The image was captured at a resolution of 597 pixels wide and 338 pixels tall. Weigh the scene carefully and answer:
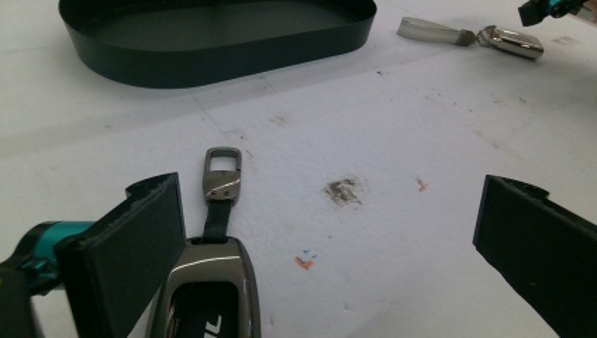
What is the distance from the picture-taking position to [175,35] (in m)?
0.285

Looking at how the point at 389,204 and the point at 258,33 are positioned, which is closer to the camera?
the point at 389,204

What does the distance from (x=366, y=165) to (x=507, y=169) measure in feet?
0.369

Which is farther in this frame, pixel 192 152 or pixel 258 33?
pixel 258 33

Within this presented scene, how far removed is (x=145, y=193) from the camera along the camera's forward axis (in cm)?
7.4

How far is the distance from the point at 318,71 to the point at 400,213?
15.9 centimetres

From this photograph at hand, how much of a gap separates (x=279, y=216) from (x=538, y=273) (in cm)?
12.2

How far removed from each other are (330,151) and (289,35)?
11.2 cm

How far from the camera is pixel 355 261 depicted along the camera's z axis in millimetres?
160

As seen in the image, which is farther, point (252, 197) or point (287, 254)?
point (252, 197)

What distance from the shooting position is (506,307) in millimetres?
155

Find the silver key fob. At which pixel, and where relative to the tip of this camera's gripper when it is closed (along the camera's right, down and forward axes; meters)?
[517,41], offset (0.257, -0.163, 0.256)

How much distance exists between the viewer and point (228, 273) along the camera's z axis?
0.127 meters

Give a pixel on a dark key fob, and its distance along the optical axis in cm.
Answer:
(211, 296), 12.5 cm

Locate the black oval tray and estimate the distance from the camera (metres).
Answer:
(211,49), 0.224 metres

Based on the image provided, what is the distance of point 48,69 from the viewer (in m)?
0.228

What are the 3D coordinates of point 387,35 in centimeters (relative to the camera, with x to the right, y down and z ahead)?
(10.6, -15.9, 36.3)

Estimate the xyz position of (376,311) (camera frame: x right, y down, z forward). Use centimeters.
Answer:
(3.7, 6.8, 14.4)

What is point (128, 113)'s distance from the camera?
0.209 m

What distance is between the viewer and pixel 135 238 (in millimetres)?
65
